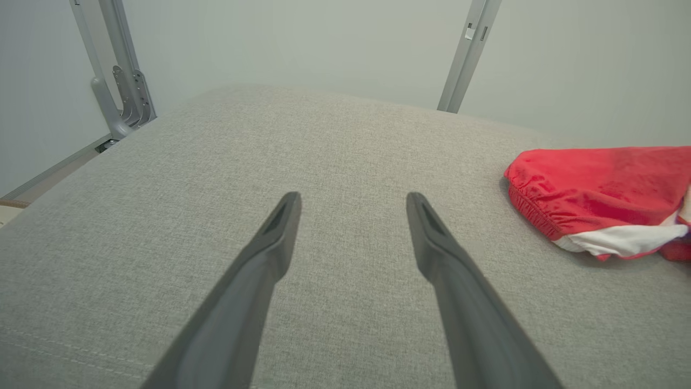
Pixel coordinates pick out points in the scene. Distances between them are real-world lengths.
| measured distance pixel (184,161) to pixel (350,134) | 204 millimetres. |
| distance from camera to pixel (502,213) | 271 millimetres. |
| camera range to pixel (209,74) | 826 millimetres. |
| pixel (184,161) distance from viewpoint | 281 millimetres. |
| more distant of pixel (420,367) / pixel (385,131) | Pixel (385,131). |
| camera-to-pixel (350,134) distance | 361 millimetres. |
